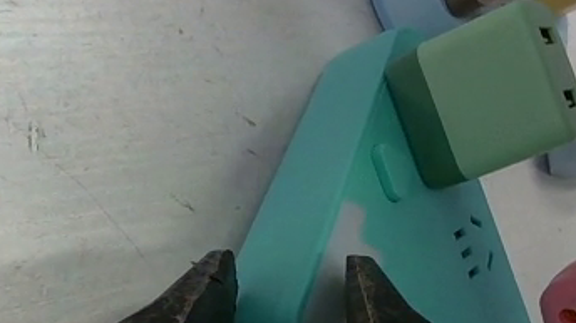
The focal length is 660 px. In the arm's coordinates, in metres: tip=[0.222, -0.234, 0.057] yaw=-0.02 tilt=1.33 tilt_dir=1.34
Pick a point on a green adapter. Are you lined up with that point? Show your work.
Green adapter: at (488, 97)
Where the gripper would land, going straight down: (290, 270)
Error right in the picture ≈ 0.047 m
Error up in the picture ≈ 0.051 m
Picture right, in the arm's axes = (cos(yaw), sin(yaw)) = (cos(-0.02), sin(-0.02)) = (1.000, -0.020)
Picture up, in the arm's axes = (-sin(yaw), cos(yaw)) = (0.020, 1.000)
Move = error right × picture right + error up × picture up = 0.047 × (1.000, -0.020) + 0.051 × (0.020, 1.000) = (0.048, 0.050) m
Target = tip + move = (0.222, -0.234) + (0.048, 0.050) = (0.270, -0.184) m
Distance to move = √(0.048² + 0.050²) = 0.069 m
Lined up (within 0.02 m)? 0.069 ≥ 0.02, so no
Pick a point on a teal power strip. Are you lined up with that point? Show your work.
Teal power strip: at (347, 194)
Where the gripper would land, going straight down: (290, 270)
Error right in the picture ≈ 0.016 m
Error up in the picture ≈ 0.021 m
Picture right, in the arm's axes = (cos(yaw), sin(yaw)) = (cos(-0.02), sin(-0.02)) = (1.000, -0.020)
Picture up, in the arm's axes = (-sin(yaw), cos(yaw)) = (0.020, 1.000)
Move = error right × picture right + error up × picture up = 0.016 × (1.000, -0.020) + 0.021 × (0.020, 1.000) = (0.016, 0.021) m
Target = tip + move = (0.222, -0.234) + (0.016, 0.021) = (0.238, -0.213) m
Distance to move = √(0.016² + 0.021²) = 0.026 m
Lined up (within 0.02 m)? 0.026 ≥ 0.02, so no
